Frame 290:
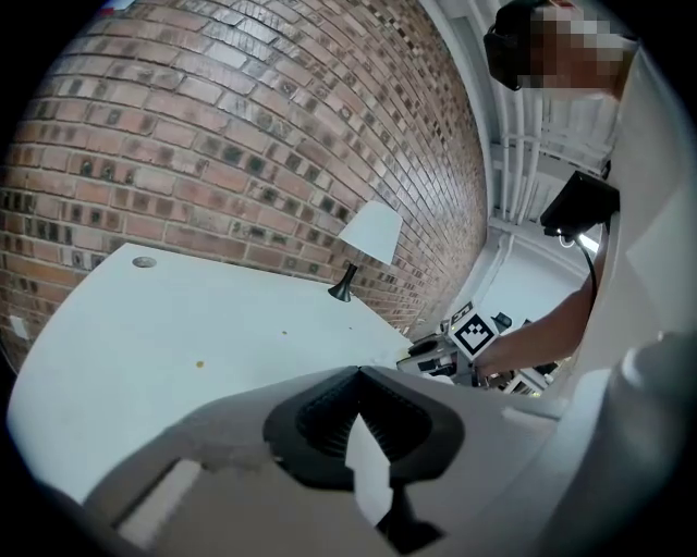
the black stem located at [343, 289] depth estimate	0.619 m
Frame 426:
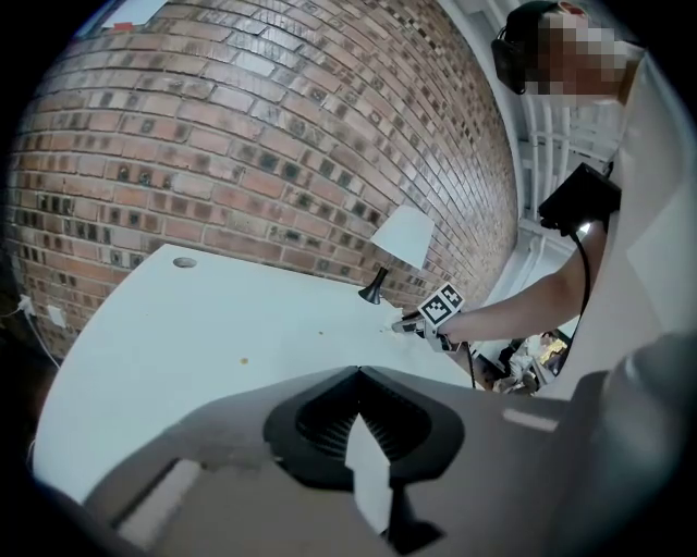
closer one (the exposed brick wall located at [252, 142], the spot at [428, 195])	the exposed brick wall located at [252, 142]
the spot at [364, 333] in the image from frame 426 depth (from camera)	0.400 m
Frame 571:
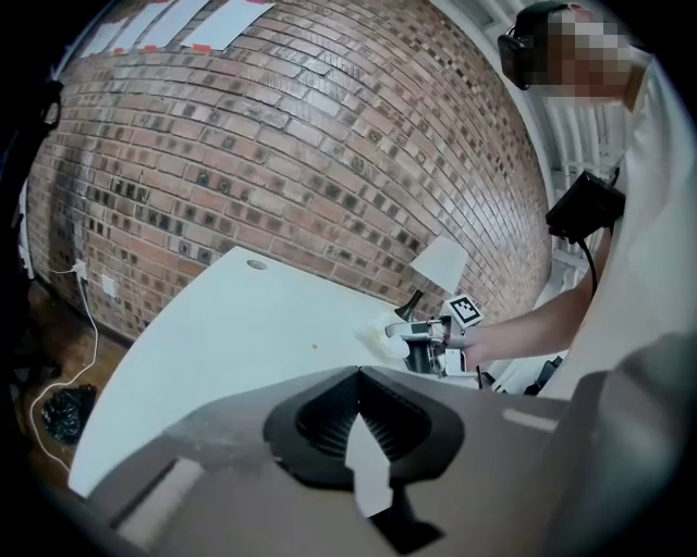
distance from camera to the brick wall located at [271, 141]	0.376 m
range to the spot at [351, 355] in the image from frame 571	0.307 m
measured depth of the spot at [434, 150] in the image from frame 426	0.577 m
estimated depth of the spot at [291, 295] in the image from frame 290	0.453 m
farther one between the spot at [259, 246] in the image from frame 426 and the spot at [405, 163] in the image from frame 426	the spot at [405, 163] in the image from frame 426
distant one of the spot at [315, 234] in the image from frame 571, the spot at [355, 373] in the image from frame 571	the spot at [315, 234] in the image from frame 571
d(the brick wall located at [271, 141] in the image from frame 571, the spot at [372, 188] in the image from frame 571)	0.359 m
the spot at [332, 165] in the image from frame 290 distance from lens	0.482 m
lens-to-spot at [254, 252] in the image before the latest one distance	0.459 m
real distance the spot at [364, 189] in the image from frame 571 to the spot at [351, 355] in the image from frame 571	0.520 m
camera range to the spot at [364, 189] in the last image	0.526 m
